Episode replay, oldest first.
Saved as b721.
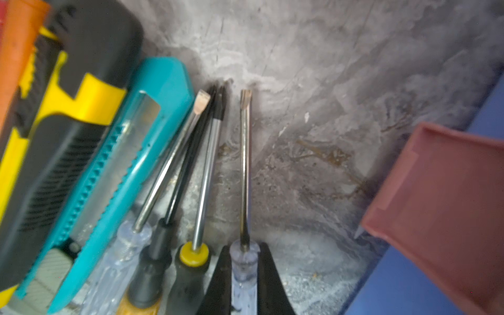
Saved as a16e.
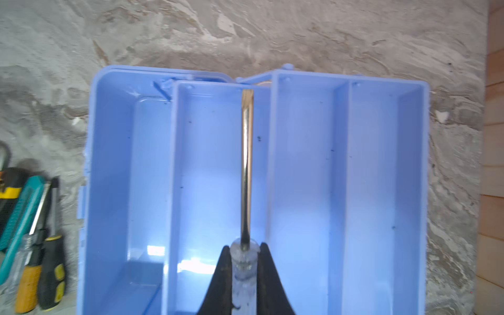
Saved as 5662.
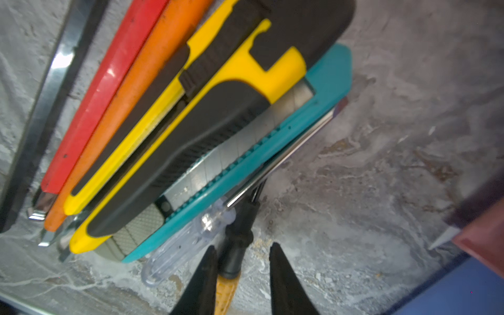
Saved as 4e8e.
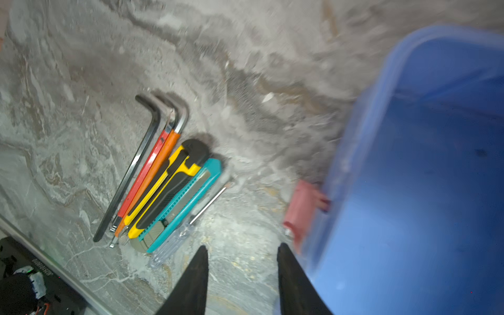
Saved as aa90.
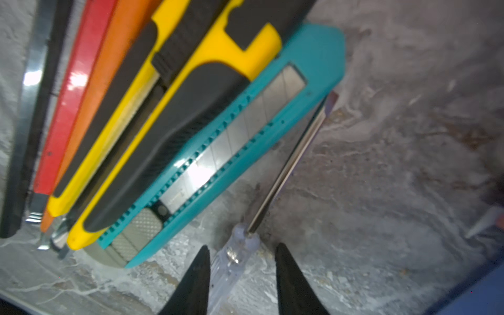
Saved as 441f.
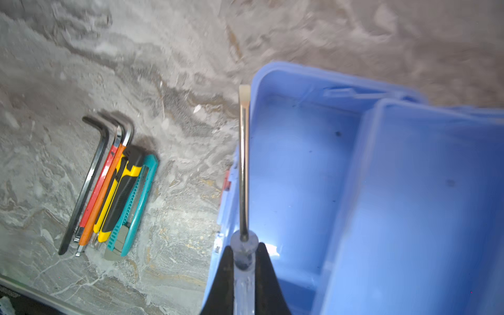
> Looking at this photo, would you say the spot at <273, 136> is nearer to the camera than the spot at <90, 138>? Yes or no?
yes
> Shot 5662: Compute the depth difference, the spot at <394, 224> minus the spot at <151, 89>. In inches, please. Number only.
1.1
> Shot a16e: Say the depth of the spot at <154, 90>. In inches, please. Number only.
8.9
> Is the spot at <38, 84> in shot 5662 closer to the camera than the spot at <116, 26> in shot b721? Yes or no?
no
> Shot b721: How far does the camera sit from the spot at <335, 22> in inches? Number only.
2.7
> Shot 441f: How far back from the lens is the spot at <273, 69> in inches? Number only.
6.3
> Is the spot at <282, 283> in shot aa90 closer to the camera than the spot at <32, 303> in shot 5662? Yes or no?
yes
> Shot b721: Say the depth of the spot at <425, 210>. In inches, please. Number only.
2.7
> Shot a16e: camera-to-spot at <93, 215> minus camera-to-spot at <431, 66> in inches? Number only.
-3.4
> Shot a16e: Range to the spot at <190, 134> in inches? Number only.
7.1
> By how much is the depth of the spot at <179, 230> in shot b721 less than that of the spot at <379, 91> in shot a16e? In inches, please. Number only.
2.1
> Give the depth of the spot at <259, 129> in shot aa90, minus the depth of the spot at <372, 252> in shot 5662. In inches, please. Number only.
-1.3
